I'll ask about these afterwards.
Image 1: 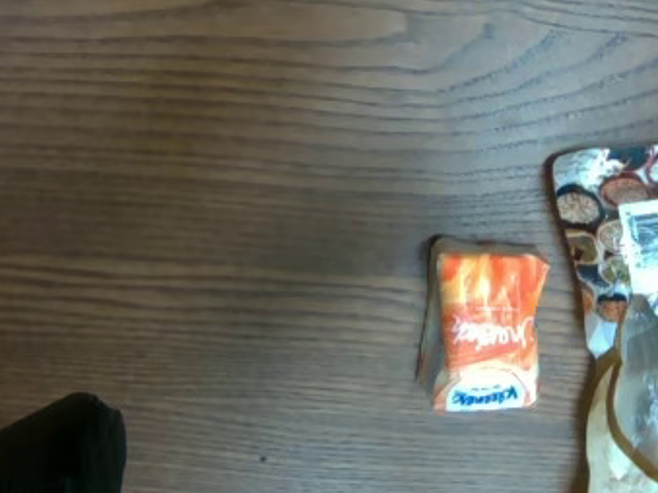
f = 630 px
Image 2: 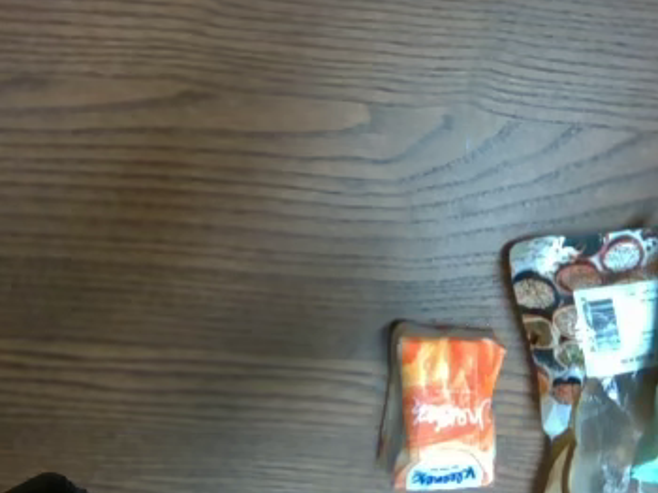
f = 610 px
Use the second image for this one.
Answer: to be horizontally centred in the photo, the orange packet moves left.
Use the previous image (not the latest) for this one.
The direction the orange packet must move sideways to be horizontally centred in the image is left.
